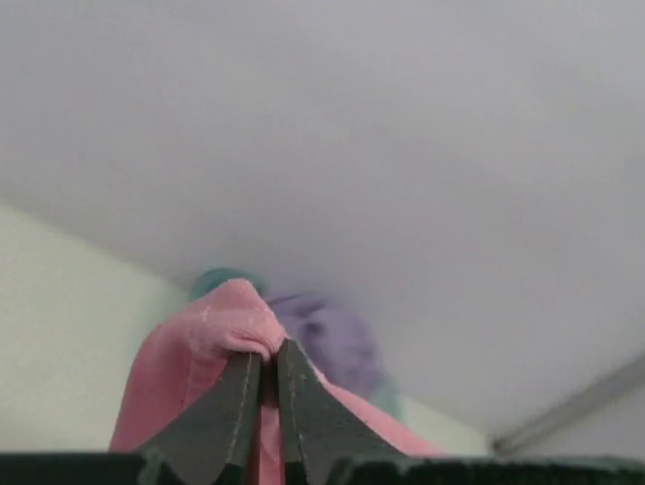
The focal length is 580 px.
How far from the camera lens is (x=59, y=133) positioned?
0.67 meters

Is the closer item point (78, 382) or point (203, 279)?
point (78, 382)

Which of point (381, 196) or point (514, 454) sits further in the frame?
point (514, 454)

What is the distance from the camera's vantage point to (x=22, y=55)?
0.61 meters

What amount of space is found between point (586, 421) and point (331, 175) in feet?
2.25

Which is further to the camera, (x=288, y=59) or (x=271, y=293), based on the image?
(x=271, y=293)

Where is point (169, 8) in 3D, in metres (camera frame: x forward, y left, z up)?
(0.597, 0.159, 0.240)

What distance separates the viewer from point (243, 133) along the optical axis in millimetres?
693

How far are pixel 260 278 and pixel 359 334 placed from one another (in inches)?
6.56

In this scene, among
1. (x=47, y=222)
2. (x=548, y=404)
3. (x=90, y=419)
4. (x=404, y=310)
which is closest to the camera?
(x=90, y=419)

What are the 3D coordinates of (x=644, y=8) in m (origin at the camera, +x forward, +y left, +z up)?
(0.628, -0.323, 0.236)

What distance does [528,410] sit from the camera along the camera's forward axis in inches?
43.42

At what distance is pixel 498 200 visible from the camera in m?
0.78

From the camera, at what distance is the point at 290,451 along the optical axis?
0.08 metres

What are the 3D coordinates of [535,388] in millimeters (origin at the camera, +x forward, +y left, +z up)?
(1057, -382, -267)

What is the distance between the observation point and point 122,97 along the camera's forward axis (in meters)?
0.65

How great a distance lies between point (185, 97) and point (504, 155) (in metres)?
0.39

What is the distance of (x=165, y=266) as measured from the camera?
816 millimetres

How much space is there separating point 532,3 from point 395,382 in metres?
0.65

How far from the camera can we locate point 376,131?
70.5cm

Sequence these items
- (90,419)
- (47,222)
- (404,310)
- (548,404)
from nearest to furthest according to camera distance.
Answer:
(90,419), (47,222), (404,310), (548,404)

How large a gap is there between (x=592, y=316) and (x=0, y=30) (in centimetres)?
90.2

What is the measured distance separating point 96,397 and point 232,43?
42.7cm
